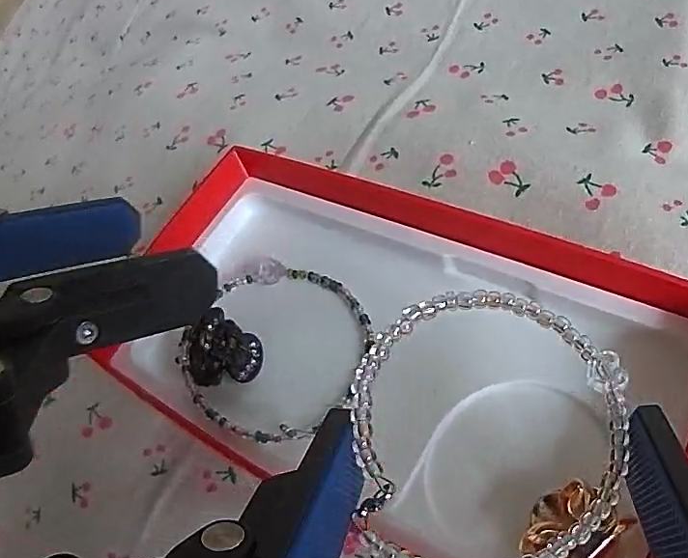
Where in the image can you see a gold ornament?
[571, 521]

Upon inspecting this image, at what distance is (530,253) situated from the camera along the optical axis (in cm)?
16.0

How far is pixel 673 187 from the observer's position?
7.94 inches

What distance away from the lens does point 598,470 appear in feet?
0.447

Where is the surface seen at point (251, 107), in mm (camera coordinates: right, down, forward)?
(-52, -90, 308)

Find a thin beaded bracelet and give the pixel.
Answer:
[277,272]

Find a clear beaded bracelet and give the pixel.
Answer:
(484, 309)

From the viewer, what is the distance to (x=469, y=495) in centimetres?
14.4

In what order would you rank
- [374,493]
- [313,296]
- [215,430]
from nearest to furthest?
[374,493] < [215,430] < [313,296]

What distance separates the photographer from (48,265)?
166mm

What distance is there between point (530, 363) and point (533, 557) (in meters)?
0.063

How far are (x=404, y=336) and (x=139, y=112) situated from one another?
25.8cm

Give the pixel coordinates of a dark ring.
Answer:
(222, 348)

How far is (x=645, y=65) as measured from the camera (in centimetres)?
23.8

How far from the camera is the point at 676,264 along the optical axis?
0.596 ft

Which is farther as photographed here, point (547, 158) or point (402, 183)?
point (402, 183)

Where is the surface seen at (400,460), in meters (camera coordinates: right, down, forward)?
(0.014, 0.048, 0.154)

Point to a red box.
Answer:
(682, 293)

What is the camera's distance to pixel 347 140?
0.896 feet

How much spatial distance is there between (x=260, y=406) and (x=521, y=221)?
116 millimetres

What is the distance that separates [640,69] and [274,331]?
0.659 ft

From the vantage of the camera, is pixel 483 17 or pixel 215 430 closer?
pixel 215 430
